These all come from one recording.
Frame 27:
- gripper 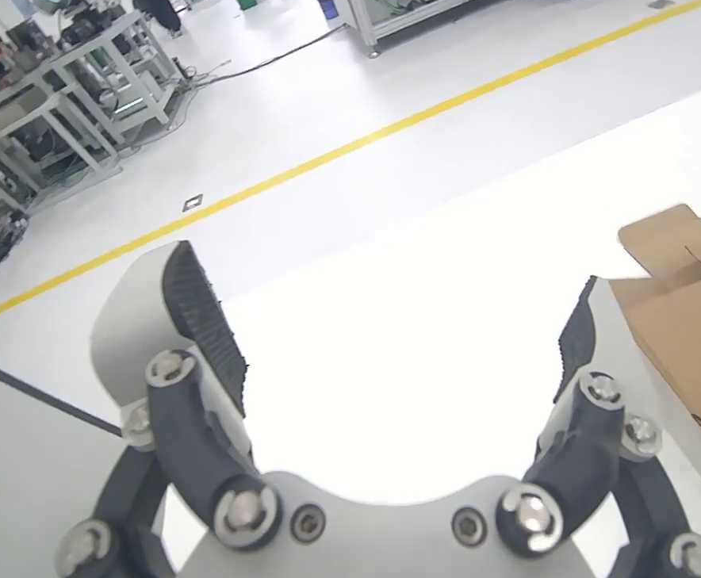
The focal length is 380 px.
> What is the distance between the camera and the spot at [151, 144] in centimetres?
About 323.9 centimetres from the camera.
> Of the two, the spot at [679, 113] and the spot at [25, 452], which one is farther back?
The spot at [25, 452] sits farther back.
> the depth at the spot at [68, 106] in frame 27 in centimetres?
I'd say 308.0 centimetres.
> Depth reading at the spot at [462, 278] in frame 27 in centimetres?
The depth is 39.1 centimetres.
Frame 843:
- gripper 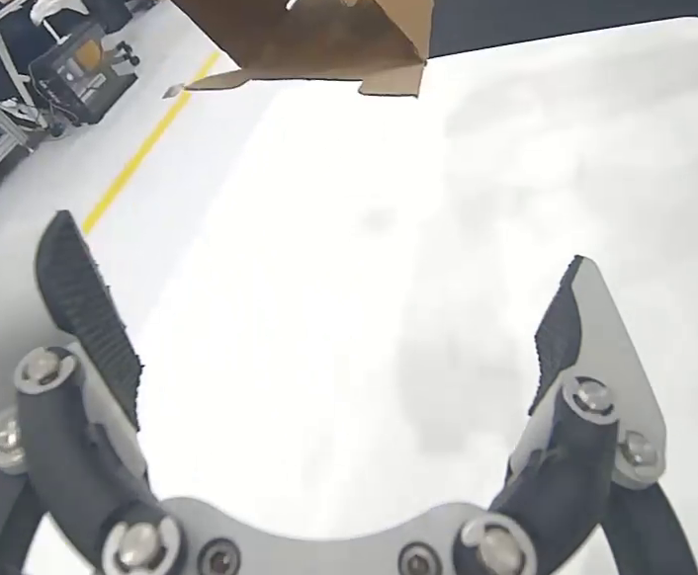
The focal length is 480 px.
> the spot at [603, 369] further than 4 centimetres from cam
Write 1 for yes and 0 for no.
1
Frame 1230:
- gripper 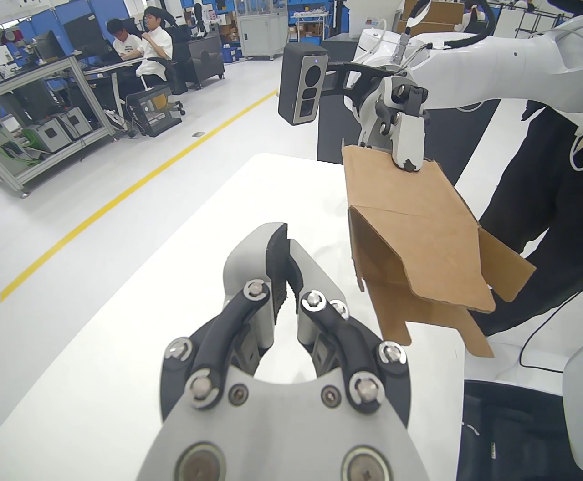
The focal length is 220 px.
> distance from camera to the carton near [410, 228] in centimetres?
12.4 centimetres or so.
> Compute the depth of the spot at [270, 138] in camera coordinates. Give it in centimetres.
Maybe 225.8 centimetres.
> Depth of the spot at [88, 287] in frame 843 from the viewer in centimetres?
Roughly 9.8 centimetres.
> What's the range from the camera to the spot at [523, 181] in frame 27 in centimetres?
Maybe 44.1 centimetres.
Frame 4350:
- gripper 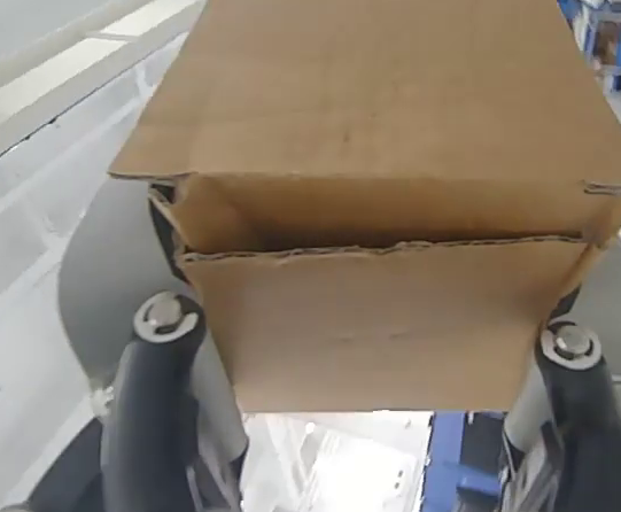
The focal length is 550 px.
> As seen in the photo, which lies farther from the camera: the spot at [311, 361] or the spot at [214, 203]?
The spot at [311, 361] is the farther one.
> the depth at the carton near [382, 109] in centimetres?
The depth is 9.1 centimetres.
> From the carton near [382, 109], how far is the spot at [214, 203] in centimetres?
Straight line: 3.2 centimetres.
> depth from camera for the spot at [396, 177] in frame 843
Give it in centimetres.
54.6 centimetres from the camera.
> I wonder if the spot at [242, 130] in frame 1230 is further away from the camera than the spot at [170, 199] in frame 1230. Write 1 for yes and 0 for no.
1
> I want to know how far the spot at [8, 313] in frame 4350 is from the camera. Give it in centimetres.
It's roughly 524.8 centimetres from the lens.
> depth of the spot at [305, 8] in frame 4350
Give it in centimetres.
Close to 11.7 centimetres.
